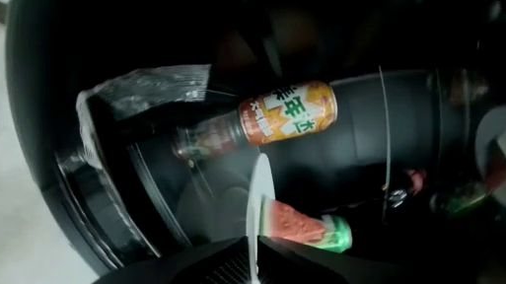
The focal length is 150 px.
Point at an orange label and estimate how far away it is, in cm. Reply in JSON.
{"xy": [302, 108], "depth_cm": 15.6}
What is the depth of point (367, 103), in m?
0.226
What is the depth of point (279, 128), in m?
0.172
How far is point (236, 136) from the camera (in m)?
0.189
